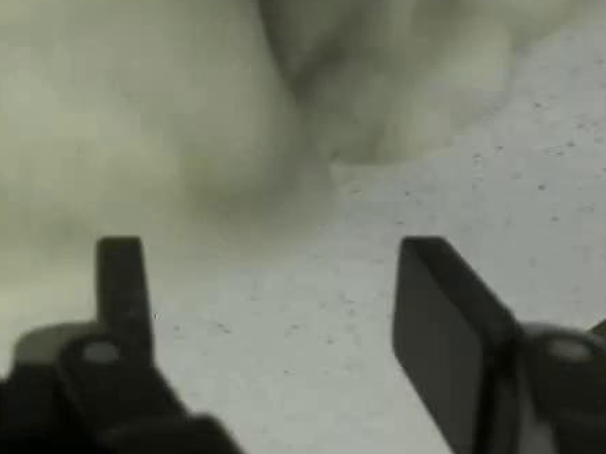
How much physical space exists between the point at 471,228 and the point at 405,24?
98 mm

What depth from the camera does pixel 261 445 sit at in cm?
44.9

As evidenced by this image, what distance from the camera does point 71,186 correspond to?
275 mm

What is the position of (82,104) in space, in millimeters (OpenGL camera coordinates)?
(-56, 32, -255)

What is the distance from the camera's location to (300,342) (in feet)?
1.288

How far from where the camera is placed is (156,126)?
258mm

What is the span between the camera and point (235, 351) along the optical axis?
0.392m

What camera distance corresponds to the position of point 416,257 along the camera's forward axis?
170 millimetres

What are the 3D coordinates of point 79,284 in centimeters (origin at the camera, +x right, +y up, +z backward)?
(-6.6, -1.8, -29.8)

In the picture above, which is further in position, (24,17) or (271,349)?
(271,349)

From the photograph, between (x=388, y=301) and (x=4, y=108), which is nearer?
(x=4, y=108)

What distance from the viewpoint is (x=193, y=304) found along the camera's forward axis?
36.8 centimetres

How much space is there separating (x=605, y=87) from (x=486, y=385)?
18.0 cm

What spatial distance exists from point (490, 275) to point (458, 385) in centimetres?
22.0

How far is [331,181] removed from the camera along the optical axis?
0.318 m

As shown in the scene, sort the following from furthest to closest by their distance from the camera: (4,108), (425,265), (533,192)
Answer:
(533,192)
(4,108)
(425,265)

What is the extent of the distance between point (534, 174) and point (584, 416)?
222 millimetres

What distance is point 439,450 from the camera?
0.462 m

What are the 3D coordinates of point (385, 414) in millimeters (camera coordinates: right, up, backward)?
(32, -76, -437)

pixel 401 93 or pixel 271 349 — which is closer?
pixel 401 93

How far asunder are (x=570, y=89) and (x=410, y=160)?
4.8 centimetres

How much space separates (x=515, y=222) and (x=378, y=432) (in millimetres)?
137

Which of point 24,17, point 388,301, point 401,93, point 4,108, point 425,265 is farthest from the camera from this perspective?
point 388,301
